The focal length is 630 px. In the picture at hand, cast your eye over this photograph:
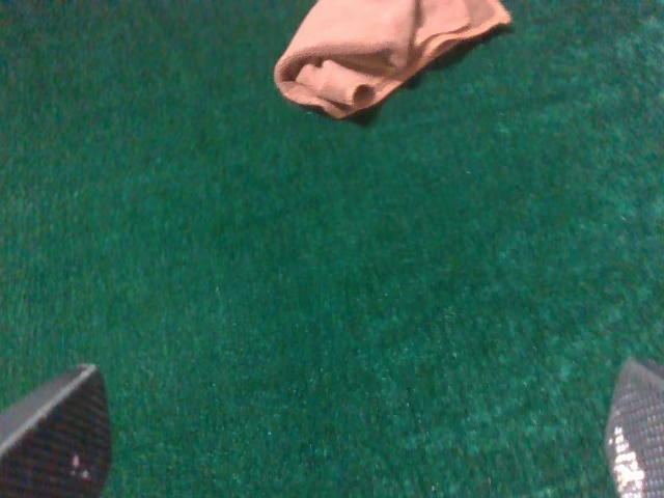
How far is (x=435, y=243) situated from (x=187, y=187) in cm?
18.1

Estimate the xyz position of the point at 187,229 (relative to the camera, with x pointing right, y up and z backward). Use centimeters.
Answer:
(-10.0, 1.1, -43.9)

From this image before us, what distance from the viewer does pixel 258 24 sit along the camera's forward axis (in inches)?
20.49

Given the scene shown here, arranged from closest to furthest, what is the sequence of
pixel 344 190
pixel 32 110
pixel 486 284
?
pixel 486 284
pixel 344 190
pixel 32 110

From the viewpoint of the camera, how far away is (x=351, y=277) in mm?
415

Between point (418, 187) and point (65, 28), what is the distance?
1.080 feet

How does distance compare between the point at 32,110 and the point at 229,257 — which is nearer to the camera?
the point at 229,257

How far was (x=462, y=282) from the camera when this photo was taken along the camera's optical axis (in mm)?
408

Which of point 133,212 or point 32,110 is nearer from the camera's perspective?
point 133,212

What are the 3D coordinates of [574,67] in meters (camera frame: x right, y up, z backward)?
(0.183, 0.134, -0.480)

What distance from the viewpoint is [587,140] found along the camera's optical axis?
450 millimetres

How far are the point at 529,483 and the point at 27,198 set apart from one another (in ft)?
1.258

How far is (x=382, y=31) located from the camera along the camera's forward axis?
1.487 feet

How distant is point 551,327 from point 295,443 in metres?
0.171

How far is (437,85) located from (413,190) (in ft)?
0.310

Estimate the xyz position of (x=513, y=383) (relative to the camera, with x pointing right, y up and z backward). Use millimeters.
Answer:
(108, -82, -377)

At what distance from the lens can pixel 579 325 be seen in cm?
39.1

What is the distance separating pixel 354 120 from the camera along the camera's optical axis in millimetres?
471

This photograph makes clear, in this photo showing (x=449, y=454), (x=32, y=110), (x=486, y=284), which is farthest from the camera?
(x=32, y=110)

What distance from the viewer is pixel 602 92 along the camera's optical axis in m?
0.468

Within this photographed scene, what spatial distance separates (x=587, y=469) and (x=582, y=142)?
8.74 inches

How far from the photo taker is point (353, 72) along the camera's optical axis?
465 mm

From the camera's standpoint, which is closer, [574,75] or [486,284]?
[486,284]
